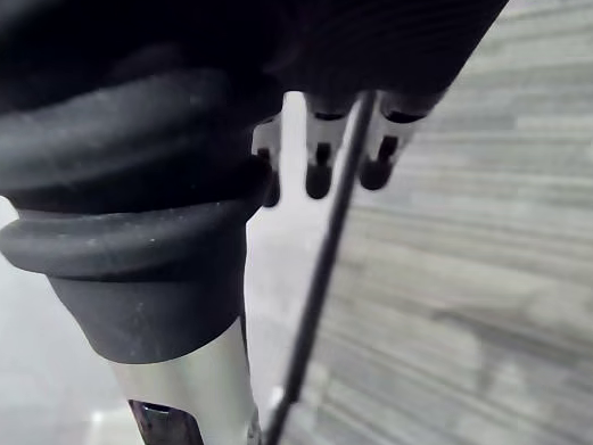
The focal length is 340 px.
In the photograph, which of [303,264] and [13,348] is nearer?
[13,348]

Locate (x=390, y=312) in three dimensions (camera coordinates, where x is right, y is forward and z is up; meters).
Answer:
(0.180, 0.656, -0.172)

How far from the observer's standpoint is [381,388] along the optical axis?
635mm

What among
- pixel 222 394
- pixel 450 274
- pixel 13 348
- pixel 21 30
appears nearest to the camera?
pixel 21 30

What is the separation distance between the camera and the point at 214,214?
0.06 metres

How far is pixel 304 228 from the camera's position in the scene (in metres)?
0.65

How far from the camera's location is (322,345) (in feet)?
2.42

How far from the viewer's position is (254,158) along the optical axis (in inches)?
2.62

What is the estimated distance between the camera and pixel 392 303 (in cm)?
65.8

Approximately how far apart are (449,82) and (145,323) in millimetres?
92

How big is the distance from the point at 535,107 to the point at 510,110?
35 millimetres

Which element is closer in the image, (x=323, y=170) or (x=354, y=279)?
(x=323, y=170)

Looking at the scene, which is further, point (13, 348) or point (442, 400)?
point (442, 400)

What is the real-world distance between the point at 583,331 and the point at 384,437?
0.36 metres

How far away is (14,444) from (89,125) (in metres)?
0.49

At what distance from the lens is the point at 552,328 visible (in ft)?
1.62

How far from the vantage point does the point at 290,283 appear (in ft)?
2.14

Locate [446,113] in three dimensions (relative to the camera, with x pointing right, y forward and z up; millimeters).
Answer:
(286, 669, 208)

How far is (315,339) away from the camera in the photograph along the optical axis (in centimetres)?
74.4

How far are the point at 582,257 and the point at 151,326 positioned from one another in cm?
60.8

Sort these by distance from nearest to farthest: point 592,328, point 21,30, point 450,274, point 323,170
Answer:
point 21,30, point 323,170, point 592,328, point 450,274

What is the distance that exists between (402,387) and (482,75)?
1.908 feet

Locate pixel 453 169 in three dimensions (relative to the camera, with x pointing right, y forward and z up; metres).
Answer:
(0.286, 0.638, 0.097)
